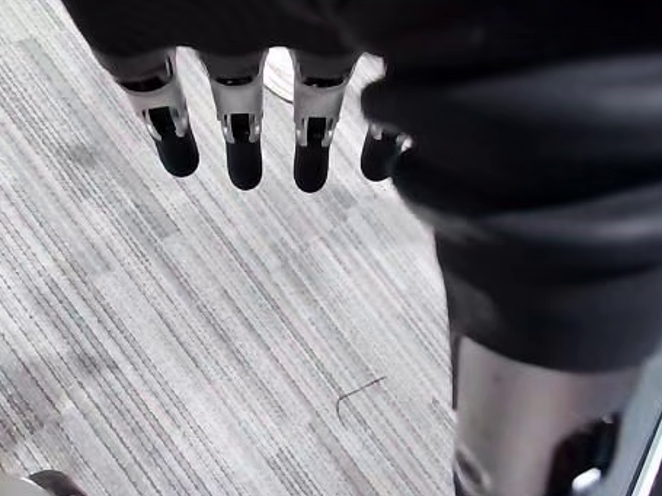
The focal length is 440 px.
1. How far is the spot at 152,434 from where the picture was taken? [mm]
476 mm
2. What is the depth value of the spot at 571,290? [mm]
70 mm
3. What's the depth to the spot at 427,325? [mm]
760 mm
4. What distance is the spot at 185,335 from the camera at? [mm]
546 mm
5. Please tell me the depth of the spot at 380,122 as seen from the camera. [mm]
76 mm
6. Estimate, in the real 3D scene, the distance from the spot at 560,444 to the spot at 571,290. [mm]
37 mm
